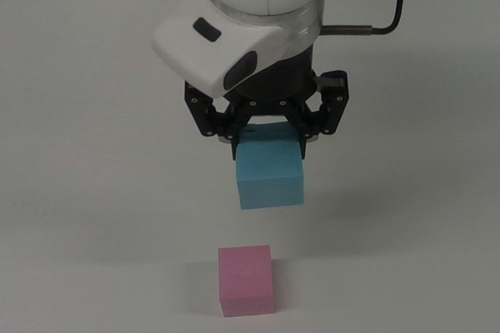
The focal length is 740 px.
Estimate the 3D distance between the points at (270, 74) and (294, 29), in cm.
5.4
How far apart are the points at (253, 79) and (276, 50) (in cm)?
5.1
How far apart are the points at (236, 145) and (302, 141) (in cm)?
6.2
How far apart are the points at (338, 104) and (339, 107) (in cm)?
0.4
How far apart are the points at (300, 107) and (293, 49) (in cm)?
12.5
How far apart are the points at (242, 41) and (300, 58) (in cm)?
7.1
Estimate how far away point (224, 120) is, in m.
0.674
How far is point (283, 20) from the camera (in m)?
0.508
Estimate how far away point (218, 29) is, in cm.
51.1
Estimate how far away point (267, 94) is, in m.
0.587
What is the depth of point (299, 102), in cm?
64.0
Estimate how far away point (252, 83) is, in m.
0.576
